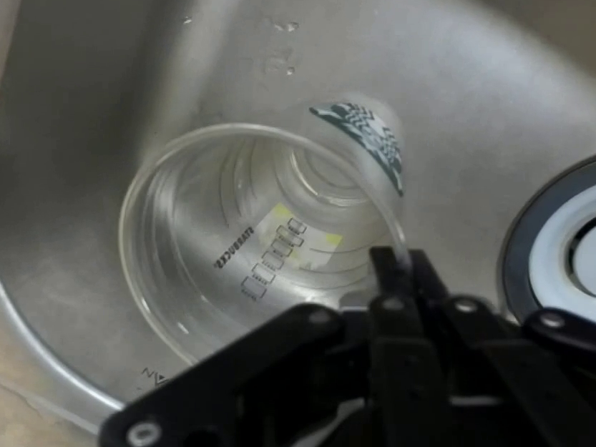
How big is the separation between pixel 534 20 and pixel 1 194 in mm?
327

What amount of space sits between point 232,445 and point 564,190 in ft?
1.217

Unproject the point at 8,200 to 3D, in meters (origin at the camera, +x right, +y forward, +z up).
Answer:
(-0.152, 0.278, 0.012)

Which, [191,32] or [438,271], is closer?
[191,32]

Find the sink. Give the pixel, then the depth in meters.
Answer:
(474,88), 0.356 meters

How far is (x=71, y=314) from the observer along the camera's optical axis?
1.021ft

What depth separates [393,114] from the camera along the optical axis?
1.222 feet

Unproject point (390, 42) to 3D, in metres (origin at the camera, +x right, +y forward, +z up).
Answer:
(0.062, 0.352, 0.122)

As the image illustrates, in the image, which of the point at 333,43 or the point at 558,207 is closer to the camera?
the point at 333,43

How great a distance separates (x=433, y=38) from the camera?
0.347 m

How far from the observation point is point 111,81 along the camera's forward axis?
0.335m

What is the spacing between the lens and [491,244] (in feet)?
1.328

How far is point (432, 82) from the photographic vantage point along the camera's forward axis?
1.178 feet

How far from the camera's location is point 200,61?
0.369 m

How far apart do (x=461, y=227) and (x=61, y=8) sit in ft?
0.985

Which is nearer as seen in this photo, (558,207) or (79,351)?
(79,351)

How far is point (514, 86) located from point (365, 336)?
0.947ft

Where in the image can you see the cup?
(275,252)

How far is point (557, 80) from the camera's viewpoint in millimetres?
345
